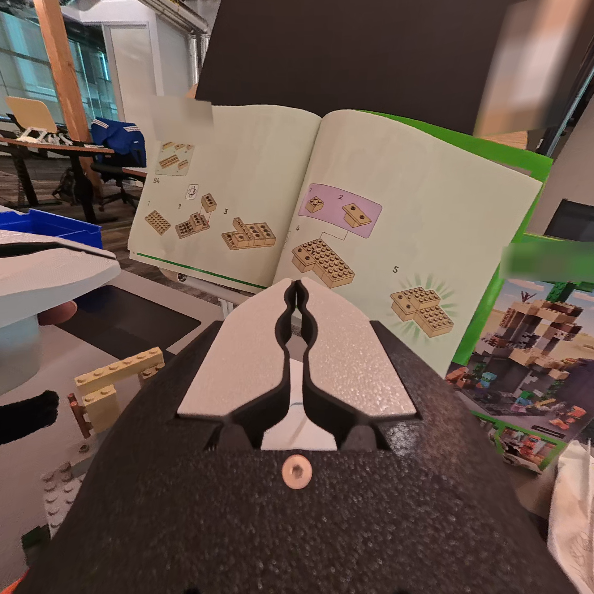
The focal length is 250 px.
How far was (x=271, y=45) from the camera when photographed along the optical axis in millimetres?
249

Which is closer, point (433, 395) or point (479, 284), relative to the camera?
point (433, 395)

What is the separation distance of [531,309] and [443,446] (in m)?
0.278

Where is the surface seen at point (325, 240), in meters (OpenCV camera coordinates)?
(0.023, -0.045, 0.199)

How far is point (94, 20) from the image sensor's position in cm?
381.7

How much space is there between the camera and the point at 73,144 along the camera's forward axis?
2522mm

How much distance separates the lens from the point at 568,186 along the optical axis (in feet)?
12.028

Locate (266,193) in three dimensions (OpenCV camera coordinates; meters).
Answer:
(-0.029, -0.097, 0.234)

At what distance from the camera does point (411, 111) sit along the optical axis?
0.692ft

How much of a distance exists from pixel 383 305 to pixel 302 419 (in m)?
0.210

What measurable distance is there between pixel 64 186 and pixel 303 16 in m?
4.397

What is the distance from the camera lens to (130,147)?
3464 mm

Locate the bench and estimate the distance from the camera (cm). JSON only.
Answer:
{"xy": [32, 450], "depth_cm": 25.7}

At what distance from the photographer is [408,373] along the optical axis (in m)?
0.075

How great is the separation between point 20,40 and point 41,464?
7.392 metres

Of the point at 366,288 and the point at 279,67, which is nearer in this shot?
the point at 366,288

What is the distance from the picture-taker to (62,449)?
0.262m

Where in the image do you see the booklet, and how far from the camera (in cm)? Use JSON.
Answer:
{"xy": [321, 192], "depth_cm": 20.7}

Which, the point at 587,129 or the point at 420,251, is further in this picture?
the point at 587,129
